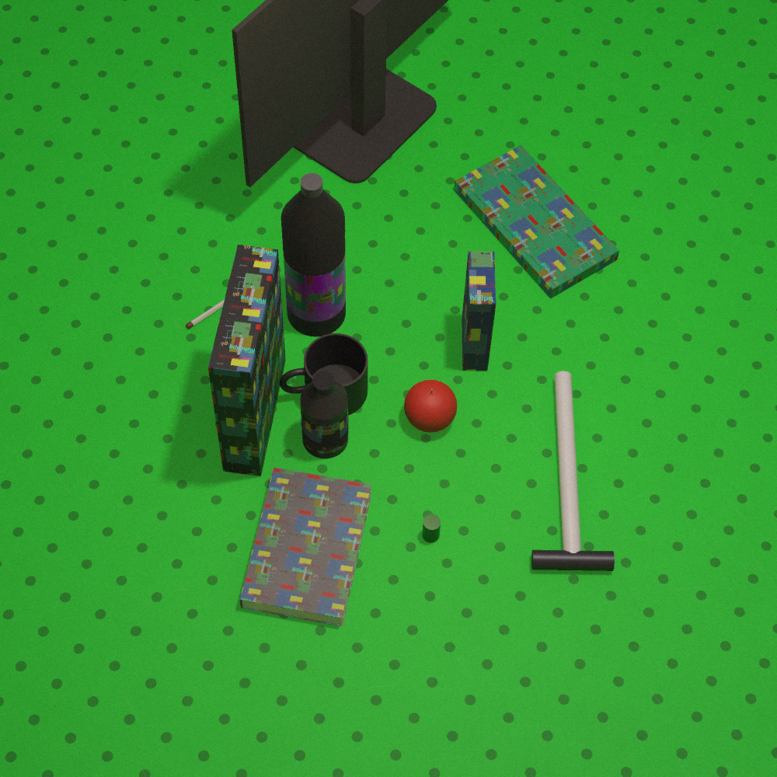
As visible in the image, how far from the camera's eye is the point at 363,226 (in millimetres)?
2550

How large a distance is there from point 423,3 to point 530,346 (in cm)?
59.0

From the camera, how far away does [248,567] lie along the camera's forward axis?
7.273 ft

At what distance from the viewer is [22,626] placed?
2196 mm

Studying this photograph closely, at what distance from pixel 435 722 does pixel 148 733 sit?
370 millimetres

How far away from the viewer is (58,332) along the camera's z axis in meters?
2.439

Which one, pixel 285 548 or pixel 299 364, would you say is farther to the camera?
pixel 299 364

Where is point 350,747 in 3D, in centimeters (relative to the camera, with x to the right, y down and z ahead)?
(-4.9, 46.0, 211.7)

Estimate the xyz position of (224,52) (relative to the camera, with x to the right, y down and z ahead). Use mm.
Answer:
(-271, -556, 2732)

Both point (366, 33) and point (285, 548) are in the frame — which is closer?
point (285, 548)

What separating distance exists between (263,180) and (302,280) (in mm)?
330

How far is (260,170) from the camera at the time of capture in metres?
2.464

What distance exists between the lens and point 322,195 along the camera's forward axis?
7.266ft

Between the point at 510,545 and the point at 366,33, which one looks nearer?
the point at 510,545

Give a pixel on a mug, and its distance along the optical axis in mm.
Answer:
[336,361], 2407 mm

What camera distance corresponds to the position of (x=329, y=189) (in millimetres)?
2586

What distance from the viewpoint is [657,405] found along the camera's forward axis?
7.843 feet

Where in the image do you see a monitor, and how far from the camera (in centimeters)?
(327, 83), 248.4 centimeters

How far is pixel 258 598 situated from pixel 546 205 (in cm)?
78.3
